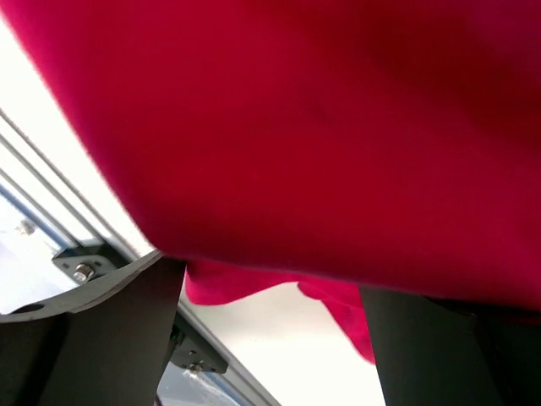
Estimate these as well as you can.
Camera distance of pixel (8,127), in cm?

about 18.2cm

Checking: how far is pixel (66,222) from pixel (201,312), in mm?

about 127mm

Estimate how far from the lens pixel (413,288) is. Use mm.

about 85mm

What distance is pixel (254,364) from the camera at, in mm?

about 331mm

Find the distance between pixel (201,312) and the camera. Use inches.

about 11.1in

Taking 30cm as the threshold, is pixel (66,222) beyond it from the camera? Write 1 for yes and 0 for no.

0

